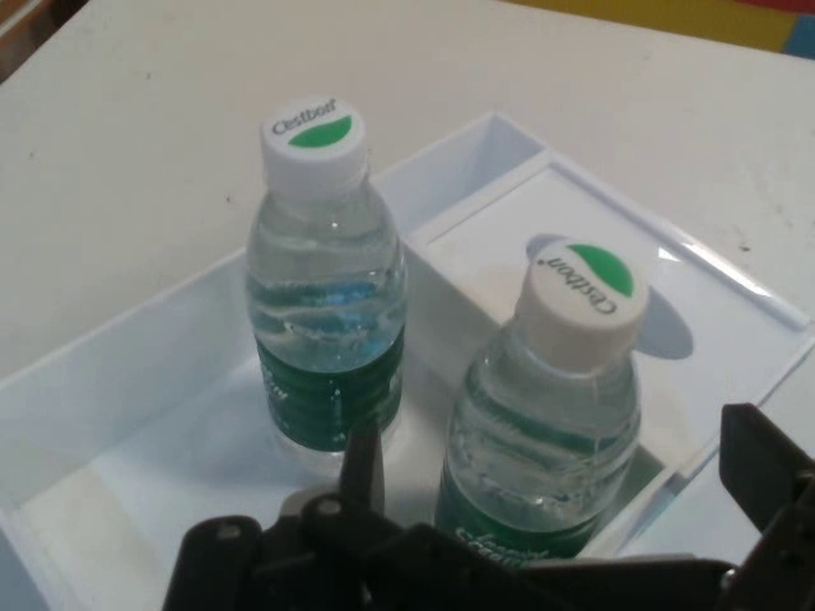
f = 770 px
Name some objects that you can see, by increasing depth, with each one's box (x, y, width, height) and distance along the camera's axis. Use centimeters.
1. clear plastic water bottle: [436, 241, 212, 327], 22.3 cm
2. clear plastic water bottle: [246, 98, 160, 374], 26.0 cm
3. white plastic tray: [0, 116, 812, 495], 37.3 cm

